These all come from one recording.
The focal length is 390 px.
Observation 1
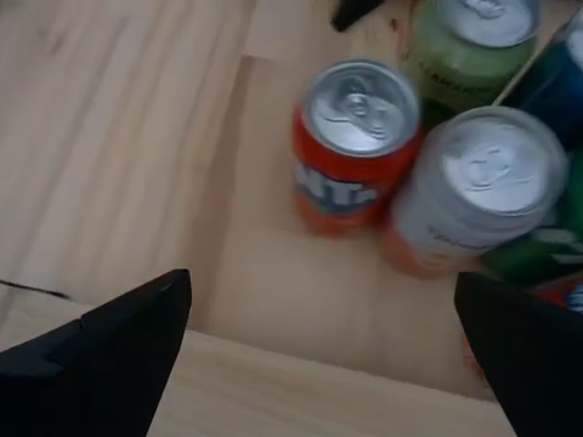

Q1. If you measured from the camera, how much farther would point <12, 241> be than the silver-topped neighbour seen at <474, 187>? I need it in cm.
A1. about 11.5cm

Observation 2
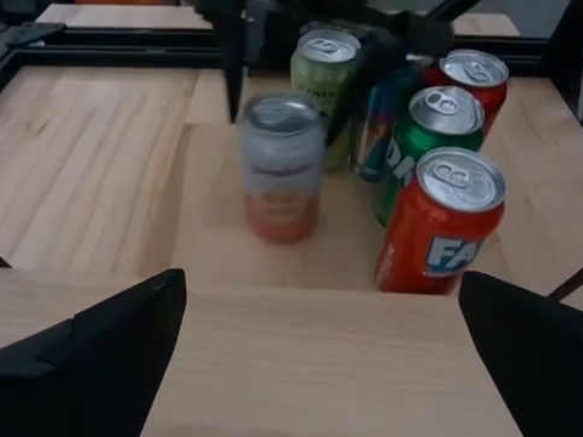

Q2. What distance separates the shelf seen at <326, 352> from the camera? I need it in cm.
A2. about 25.2cm

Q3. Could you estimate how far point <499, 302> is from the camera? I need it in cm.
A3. about 9.0cm

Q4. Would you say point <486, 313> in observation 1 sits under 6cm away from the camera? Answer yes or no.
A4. no

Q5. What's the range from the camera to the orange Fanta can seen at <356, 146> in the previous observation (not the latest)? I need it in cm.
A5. about 18.0cm

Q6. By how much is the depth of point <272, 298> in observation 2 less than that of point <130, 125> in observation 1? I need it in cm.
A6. 4.5cm

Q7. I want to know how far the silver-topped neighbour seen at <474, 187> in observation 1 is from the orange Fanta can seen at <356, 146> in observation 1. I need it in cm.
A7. about 5.6cm

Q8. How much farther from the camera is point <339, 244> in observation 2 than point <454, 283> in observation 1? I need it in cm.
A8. 7.7cm

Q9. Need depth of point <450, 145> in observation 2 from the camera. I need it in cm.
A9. about 27.2cm

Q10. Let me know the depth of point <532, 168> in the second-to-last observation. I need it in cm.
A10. about 17.5cm

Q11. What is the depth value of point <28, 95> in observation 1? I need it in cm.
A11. about 33.1cm

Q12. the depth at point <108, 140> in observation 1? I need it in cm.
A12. about 31.7cm

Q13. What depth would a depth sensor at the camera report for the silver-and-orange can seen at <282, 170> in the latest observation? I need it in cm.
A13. about 28.9cm

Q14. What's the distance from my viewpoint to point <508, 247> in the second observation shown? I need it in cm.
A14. about 35.6cm

